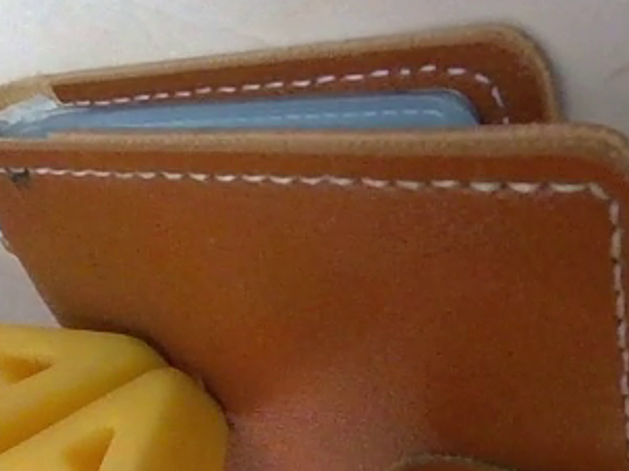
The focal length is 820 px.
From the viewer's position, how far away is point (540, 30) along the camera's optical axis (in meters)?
0.068

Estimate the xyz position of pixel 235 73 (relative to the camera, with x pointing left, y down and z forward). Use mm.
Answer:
(8, -16, 83)

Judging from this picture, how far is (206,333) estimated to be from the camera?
0.297ft

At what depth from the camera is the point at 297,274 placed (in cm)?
7.6

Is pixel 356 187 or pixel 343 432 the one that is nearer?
pixel 356 187

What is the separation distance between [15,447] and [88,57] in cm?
4.3

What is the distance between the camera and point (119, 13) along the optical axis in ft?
0.295

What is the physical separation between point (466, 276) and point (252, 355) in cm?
3.2

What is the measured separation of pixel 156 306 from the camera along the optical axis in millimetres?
93

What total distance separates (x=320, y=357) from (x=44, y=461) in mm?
31

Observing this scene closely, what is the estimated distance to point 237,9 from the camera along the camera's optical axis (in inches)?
3.23

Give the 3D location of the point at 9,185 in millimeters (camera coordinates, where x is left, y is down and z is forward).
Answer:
(33, -5, 93)

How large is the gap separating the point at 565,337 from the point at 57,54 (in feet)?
0.218

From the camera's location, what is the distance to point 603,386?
6.5cm

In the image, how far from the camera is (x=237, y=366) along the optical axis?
0.092 metres

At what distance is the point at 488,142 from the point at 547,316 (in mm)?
16

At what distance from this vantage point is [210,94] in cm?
8.6

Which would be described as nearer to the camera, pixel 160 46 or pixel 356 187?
pixel 356 187

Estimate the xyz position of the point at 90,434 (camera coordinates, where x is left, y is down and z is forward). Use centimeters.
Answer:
(2.4, 2.1, 8.9)
